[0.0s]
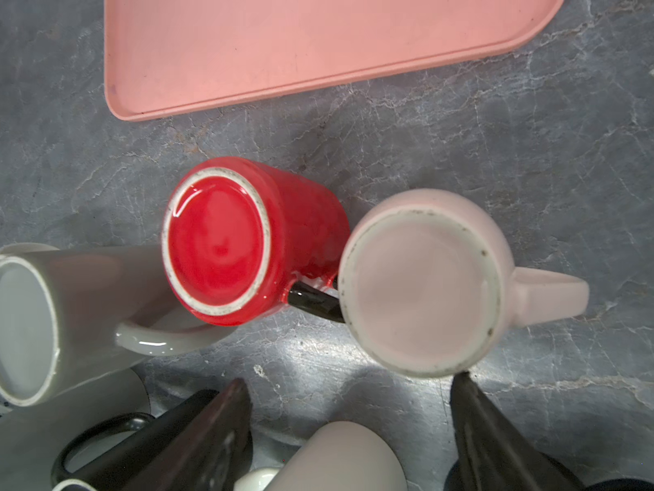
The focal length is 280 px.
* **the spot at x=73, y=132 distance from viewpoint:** 33.1 centimeters
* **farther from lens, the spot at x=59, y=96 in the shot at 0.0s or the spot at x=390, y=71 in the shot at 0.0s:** The spot at x=59, y=96 in the shot at 0.0s
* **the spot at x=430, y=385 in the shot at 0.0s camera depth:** 18.6 centimeters
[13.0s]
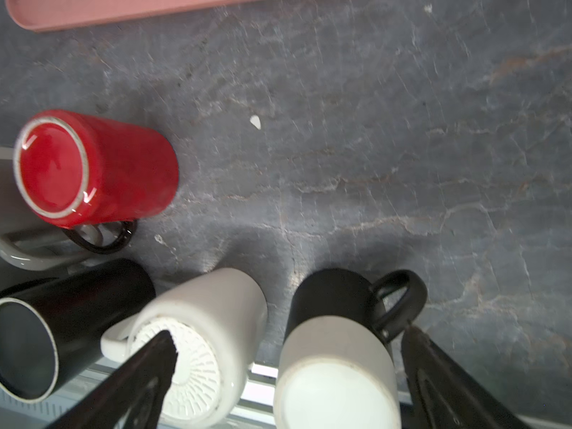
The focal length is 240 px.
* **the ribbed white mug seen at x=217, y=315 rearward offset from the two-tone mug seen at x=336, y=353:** 4.2 centimeters
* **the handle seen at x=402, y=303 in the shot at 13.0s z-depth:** 16.0 centimeters
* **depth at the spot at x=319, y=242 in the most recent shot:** 22.7 centimeters
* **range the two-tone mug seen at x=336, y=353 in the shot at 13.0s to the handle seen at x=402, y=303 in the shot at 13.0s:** 5.8 centimeters
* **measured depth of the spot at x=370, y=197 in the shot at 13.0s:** 21.3 centimeters
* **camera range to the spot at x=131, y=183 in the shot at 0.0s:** 29.6 centimeters
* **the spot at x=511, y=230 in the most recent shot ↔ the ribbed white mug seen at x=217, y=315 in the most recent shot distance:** 23.5 centimeters
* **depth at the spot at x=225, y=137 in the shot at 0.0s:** 24.7 centimeters
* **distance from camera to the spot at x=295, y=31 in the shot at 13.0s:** 21.0 centimeters
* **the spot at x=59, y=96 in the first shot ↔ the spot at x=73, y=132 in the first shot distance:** 4.9 centimeters
